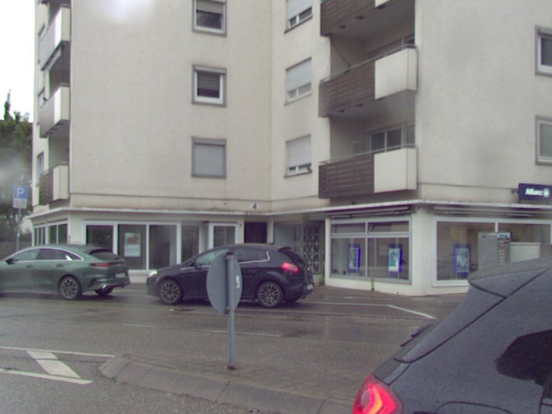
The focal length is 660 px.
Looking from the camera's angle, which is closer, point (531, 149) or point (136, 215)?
point (531, 149)

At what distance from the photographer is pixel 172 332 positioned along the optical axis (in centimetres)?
1078

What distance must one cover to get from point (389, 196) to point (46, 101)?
14655 millimetres

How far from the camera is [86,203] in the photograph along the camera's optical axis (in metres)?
23.5

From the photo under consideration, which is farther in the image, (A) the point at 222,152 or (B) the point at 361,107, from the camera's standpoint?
(A) the point at 222,152

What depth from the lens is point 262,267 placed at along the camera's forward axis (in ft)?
50.5

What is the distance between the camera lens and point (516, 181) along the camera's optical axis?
20730 mm

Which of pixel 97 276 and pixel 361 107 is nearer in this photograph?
pixel 97 276

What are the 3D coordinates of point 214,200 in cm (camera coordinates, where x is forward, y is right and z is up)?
(2582, -241, 27)

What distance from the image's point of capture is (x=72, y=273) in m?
17.0

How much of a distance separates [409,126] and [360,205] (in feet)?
11.1

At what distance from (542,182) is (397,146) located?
4904mm

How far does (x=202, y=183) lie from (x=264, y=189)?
2.71 m

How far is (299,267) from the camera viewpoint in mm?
15404

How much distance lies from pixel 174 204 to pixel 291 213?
443 cm

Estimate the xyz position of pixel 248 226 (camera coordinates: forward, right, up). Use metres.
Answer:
(28.14, -1.18, -0.83)

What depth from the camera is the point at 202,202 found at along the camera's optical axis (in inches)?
1008

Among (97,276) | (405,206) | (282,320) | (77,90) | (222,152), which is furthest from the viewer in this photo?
(222,152)

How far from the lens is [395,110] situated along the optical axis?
22.1 meters

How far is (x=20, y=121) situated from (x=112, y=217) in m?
17.3

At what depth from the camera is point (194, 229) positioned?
30511mm

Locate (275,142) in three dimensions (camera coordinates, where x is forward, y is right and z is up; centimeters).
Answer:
(2679, -6, 253)

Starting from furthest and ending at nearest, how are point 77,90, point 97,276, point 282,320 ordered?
point 77,90, point 97,276, point 282,320
